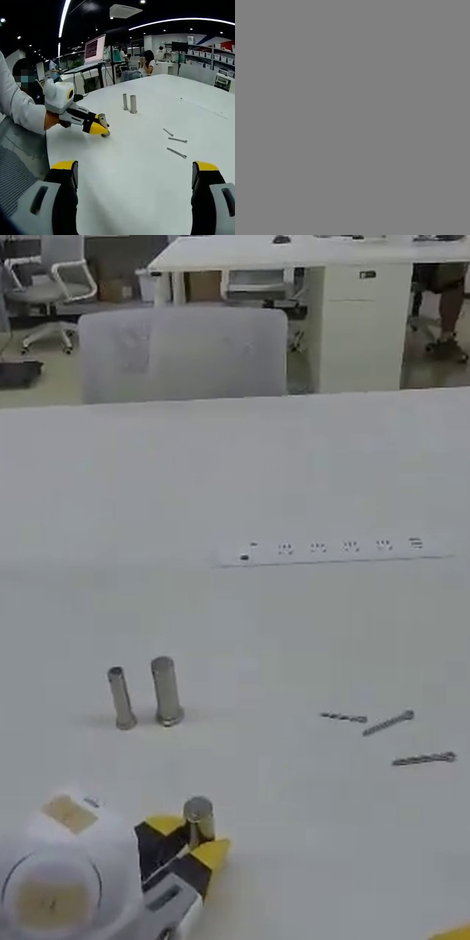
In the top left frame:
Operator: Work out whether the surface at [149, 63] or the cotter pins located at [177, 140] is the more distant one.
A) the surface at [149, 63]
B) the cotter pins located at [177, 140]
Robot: A
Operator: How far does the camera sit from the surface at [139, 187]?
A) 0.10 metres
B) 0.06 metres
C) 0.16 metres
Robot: C
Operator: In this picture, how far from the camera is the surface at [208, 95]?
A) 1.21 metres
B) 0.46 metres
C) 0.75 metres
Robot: B
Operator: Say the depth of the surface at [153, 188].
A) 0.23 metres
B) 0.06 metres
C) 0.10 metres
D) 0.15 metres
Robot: D
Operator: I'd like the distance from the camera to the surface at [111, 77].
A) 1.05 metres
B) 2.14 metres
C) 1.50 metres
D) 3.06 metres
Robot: B
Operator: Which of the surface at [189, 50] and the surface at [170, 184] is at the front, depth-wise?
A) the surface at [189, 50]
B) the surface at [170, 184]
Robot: B
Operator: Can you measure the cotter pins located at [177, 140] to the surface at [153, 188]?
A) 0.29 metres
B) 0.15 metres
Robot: B
